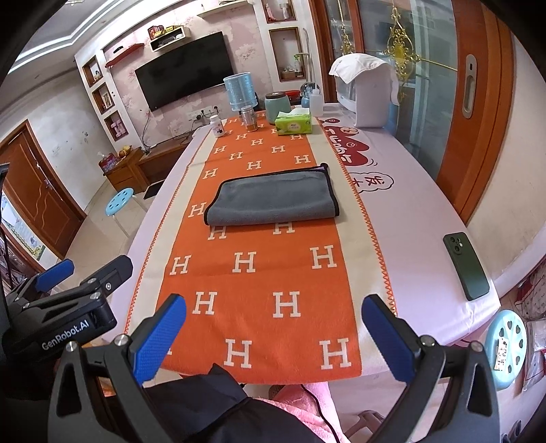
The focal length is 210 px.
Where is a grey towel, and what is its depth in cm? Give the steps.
Location: (296, 194)
Opposite edges: (205, 211), (332, 189)
Size in pixels = √((332 - 205)² + (211 - 189)²) = 129 px
Actual size ≈ 29.8 cm
Depth = focal length · actual size / size in pixels = 210 · 29.8 / 129 = 48.5 cm
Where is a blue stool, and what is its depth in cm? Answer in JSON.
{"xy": [124, 196], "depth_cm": 133.4}
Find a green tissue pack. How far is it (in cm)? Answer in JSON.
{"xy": [294, 122], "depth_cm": 68.0}
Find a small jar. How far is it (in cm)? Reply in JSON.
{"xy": [277, 102], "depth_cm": 73.4}
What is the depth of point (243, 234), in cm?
44.3
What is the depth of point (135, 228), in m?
1.810
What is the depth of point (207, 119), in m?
2.104
